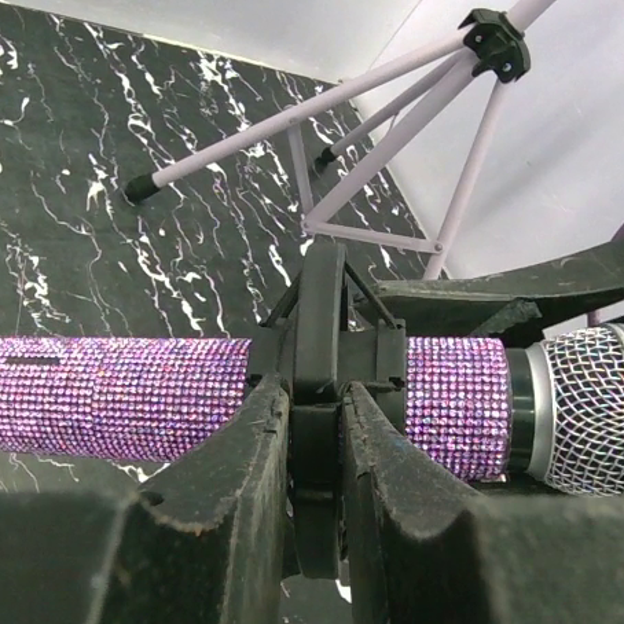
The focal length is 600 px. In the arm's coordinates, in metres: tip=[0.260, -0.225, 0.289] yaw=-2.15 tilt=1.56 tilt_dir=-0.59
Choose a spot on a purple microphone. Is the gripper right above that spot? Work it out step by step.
Purple microphone: pixel (118, 399)
Spot straight below the gripper: (7, 607)
Error right in the image ~ -0.036 m (measured in the arm's xy plane; from this camera angle, the point appears right of the landing spot)
Error up in the image ~ 0.004 m
Image right, in the arm's axes = (cos(yaw), sin(yaw)) = (cos(-2.15), sin(-2.15)) = (-0.547, -0.837)
Image up, in the arm's axes = (-sin(yaw), cos(yaw)) = (0.837, -0.547)
Move = error right * image right + error up * image up = -0.036 * (-0.547, -0.837) + 0.004 * (0.837, -0.547) = (0.023, 0.028) m
Target = tip + move = (0.260, -0.225) + (0.023, 0.028) = (0.283, -0.197) m
Distance to move = sqrt(0.023**2 + 0.028**2) = 0.036 m
Lined up (within 0.02 m)? 0.036 >= 0.02, so no
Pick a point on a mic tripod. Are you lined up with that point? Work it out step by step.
Mic tripod: pixel (483, 48)
Spot straight below the gripper: (7, 607)
Error right in the image ~ 0.150 m
Error up in the image ~ 0.357 m
Image right, in the arm's axes = (cos(yaw), sin(yaw)) = (cos(-2.15), sin(-2.15)) = (-0.547, -0.837)
Image up, in the arm's axes = (-sin(yaw), cos(yaw)) = (0.837, -0.547)
Move = error right * image right + error up * image up = 0.150 * (-0.547, -0.837) + 0.357 * (0.837, -0.547) = (0.217, -0.321) m
Target = tip + move = (0.260, -0.225) + (0.217, -0.321) = (0.477, -0.546) m
Distance to move = sqrt(0.217**2 + (-0.321)**2) = 0.387 m
Lined up (within 0.02 m)? 0.387 >= 0.02, so no
